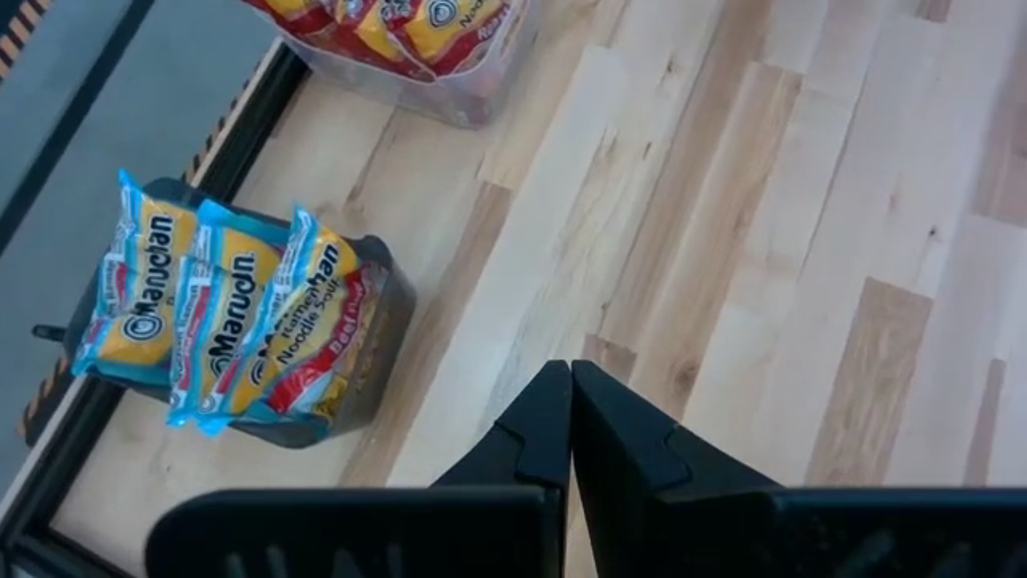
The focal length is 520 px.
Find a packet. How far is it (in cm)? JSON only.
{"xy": [125, 339], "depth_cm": 32.1}
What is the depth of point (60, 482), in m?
0.390
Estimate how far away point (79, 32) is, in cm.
156.6
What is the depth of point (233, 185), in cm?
44.0
